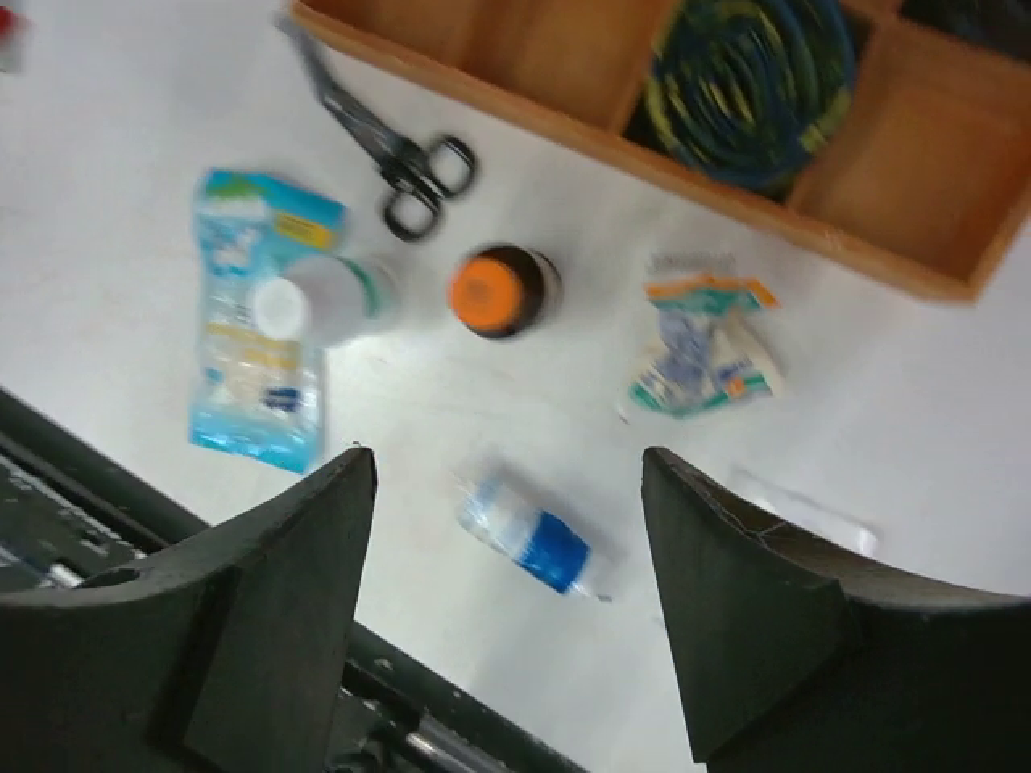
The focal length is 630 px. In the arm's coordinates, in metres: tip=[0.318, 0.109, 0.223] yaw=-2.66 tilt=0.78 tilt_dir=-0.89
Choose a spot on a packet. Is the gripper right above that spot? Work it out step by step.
Packet: pixel (703, 363)
Going straight down, the gripper lands at: (580, 371)
Gap right in the image: about 0.063 m
Gap up in the image: about 0.009 m
Image right, in the arm's axes = (cos(yaw), sin(yaw)) = (cos(-2.66), sin(-2.66)) = (-0.886, -0.463)
Image up, in the arm's axes = (-sin(yaw), cos(yaw)) = (0.463, -0.886)
Move = gap right * image right + gap up * image up = 0.063 * (-0.886, -0.463) + 0.009 * (0.463, -0.886) = (-0.052, -0.037) m
New position = tip + move = (0.318, 0.109) + (-0.052, -0.037) = (0.266, 0.072) m
Length of the move = sqrt((-0.052)^2 + (-0.037)^2) = 0.064 m
Lined up (within 0.02 m)? 0.064 >= 0.02, so no
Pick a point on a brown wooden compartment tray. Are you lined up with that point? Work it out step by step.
Brown wooden compartment tray: pixel (914, 200)
Going straight down, the gripper lands at: (580, 371)
Gap right in the image: about 0.161 m
Gap up in the image: about 0.088 m
Image right, in the arm's axes = (cos(yaw), sin(yaw)) = (cos(-2.66), sin(-2.66)) = (-0.886, -0.463)
Image up, in the arm's axes = (-sin(yaw), cos(yaw)) = (0.463, -0.886)
Move = gap right * image right + gap up * image up = 0.161 * (-0.886, -0.463) + 0.088 * (0.463, -0.886) = (-0.102, -0.153) m
New position = tip + move = (0.318, 0.109) + (-0.102, -0.153) = (0.216, -0.044) m
Length of the move = sqrt((-0.102)^2 + (-0.153)^2) = 0.184 m
Lined up (within 0.02 m)? 0.184 >= 0.02, so no
